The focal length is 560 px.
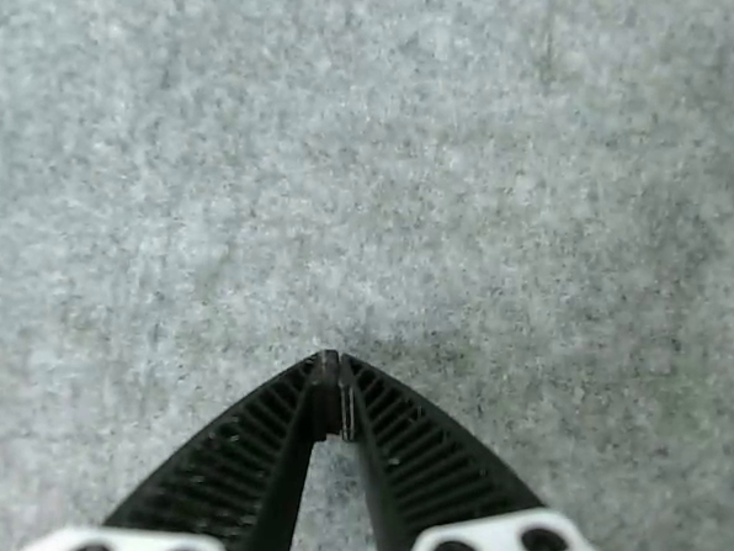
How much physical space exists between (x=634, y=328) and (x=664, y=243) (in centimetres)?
2.0

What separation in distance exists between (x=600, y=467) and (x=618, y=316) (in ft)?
0.11

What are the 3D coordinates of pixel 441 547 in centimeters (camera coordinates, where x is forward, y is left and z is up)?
(7.3, -1.0, -3.5)

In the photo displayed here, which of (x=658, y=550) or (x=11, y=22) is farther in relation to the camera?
(x=11, y=22)

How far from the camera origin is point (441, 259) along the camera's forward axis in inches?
5.11

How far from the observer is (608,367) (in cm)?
12.5

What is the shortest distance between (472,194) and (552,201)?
0.02m

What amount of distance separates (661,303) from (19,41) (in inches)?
6.70

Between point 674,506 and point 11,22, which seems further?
point 11,22

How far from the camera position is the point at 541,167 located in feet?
0.42

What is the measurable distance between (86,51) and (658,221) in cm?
14.4

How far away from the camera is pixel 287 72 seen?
13.6cm

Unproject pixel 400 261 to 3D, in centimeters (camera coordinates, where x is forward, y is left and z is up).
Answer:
(13.1, -0.8, 0.3)

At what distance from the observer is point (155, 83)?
0.459 feet

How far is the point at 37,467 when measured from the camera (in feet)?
0.45

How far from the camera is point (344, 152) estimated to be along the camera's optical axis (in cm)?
13.3

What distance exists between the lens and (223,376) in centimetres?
13.4

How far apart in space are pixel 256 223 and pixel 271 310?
21mm

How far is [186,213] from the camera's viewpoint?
5.39 inches

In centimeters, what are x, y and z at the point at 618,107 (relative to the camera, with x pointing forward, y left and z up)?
(12.7, -5.7, 3.8)
